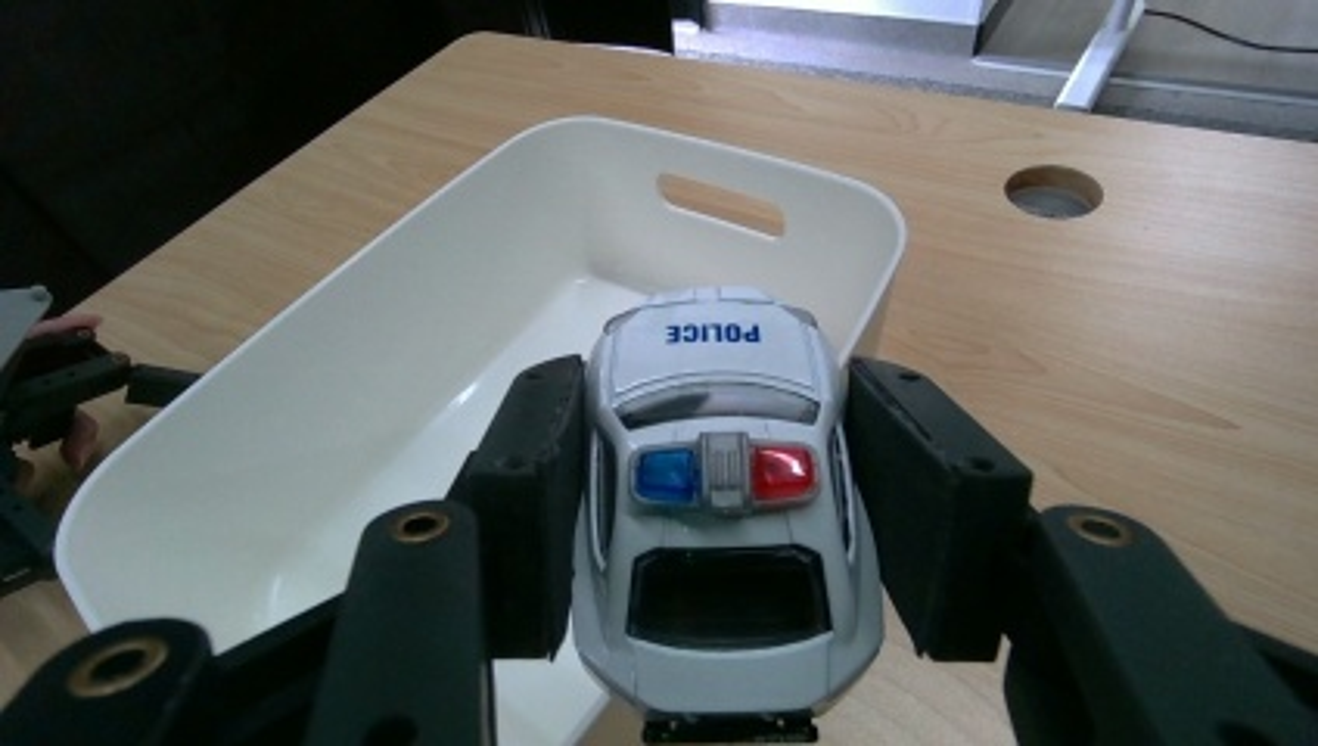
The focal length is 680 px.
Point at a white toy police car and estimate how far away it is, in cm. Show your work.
Pixel: (725, 582)
Opposite edges: (585, 501), (859, 501)
Size in pixels = 859 − 585 = 274 px
True size ≈ 3.6 cm
Depth = focal length × true size / size in pixels = 680 × 3.6 / 274 = 8.9 cm
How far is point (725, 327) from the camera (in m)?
0.101
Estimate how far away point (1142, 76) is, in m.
1.556
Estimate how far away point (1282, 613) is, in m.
0.230
